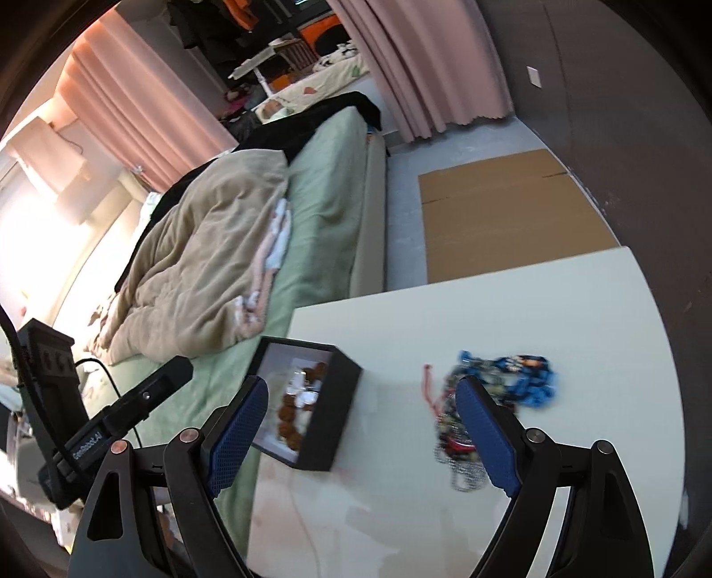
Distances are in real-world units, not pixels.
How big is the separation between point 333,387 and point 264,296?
0.25 metres

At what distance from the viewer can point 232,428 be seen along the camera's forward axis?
7.7 cm

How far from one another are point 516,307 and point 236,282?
1.377 ft

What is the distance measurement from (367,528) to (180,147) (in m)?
2.20

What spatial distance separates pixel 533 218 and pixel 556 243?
136 millimetres

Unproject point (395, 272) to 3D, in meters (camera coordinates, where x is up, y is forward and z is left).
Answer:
(0.114, 0.943, -0.123)

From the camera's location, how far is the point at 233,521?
0.774ft

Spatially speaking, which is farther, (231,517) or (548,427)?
(231,517)

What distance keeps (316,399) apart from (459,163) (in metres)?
1.28

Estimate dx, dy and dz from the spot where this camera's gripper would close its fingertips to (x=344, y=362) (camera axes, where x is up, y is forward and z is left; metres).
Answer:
(-0.016, 0.122, 0.015)

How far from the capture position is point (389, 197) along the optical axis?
1207 mm

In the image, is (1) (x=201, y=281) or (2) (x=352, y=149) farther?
(2) (x=352, y=149)

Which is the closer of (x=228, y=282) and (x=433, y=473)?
(x=433, y=473)

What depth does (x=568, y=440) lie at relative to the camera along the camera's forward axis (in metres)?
0.15

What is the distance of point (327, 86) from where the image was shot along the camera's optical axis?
3.843 ft

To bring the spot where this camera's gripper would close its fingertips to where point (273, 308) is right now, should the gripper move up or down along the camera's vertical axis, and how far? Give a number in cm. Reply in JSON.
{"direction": "up", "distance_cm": 3.2}

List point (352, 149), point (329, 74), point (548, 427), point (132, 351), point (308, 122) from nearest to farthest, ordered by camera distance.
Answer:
point (548, 427), point (132, 351), point (352, 149), point (308, 122), point (329, 74)

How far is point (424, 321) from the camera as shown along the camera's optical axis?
0.28 m

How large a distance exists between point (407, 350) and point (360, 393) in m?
0.07

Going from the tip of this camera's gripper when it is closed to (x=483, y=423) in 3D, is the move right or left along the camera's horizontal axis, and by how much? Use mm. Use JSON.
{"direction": "right", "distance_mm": 42}

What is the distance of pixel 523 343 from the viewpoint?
214mm

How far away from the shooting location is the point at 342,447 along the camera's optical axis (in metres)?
0.24

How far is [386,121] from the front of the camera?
1.29 meters

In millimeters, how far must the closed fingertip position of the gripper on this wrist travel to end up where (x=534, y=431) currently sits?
82

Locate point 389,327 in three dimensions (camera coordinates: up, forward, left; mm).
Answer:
(-23, 294, -32)

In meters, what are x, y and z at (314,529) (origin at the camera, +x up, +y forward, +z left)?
(-0.219, 0.200, 0.044)

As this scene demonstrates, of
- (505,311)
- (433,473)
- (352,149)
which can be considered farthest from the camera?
(352,149)
